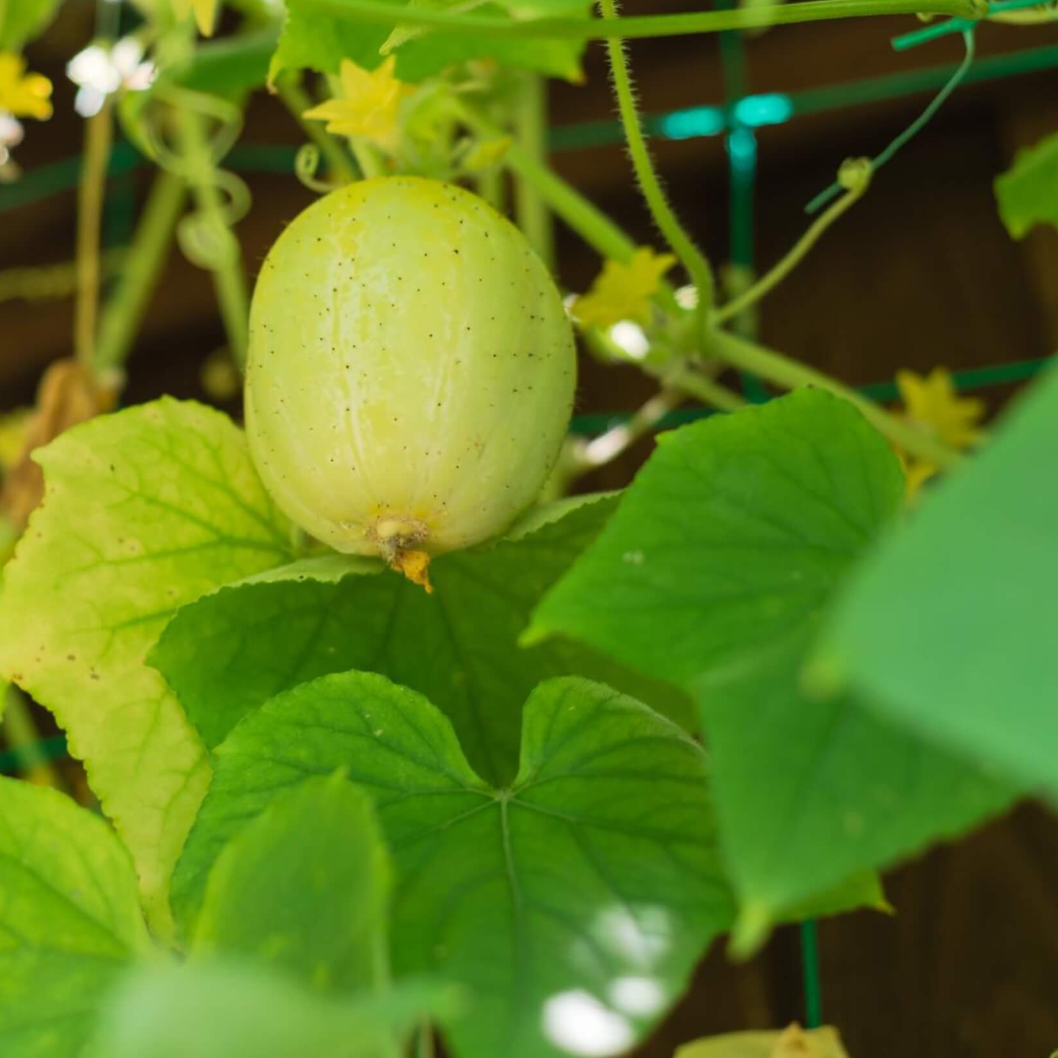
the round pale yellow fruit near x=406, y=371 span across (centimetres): 6.1
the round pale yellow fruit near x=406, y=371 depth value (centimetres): 40.5
